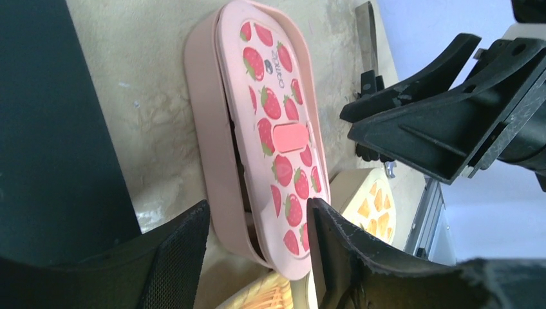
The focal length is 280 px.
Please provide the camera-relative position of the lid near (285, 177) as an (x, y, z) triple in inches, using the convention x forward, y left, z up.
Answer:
(7.3, -0.2, -0.5)
